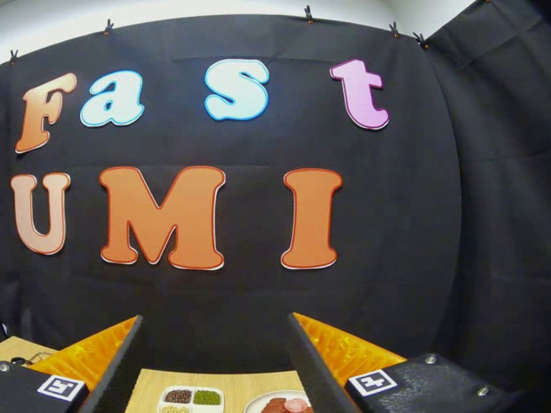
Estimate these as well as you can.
What is the distance between the camera and the point at column 236, row 75?
A: 163.2 centimetres
B: 108.2 centimetres
C: 71.7 centimetres
=> C
Report the depth value at the point at column 94, row 235.
A: 288.2 centimetres
B: 140.1 centimetres
C: 592.9 centimetres
D: 68.1 centimetres
=> D
Along the viewing direction, how far away is the point at column 185, row 345?
A: 98.5 centimetres
B: 68.8 centimetres
C: 140.9 centimetres
=> B
Need depth of the point at column 256, row 81 from the camera.
A: 40.0 centimetres
B: 72.2 centimetres
C: 130.5 centimetres
=> B
dist the point at column 256, row 81 to the point at column 236, row 75?
A: 9.3 centimetres
B: 13.7 centimetres
C: 6.3 centimetres
D: 4.3 centimetres
=> C
What's the z-distance of the point at column 328, row 50 from the camera?
A: 75.3 centimetres
B: 34.7 centimetres
=> A
How far off is the point at column 39, row 190 from whoever took this picture?
A: 67.4 centimetres
B: 135.3 centimetres
=> A
Estimate the distance from the camera to the point at column 361, row 306.
A: 73.8 centimetres
B: 115.7 centimetres
C: 47.0 centimetres
=> A
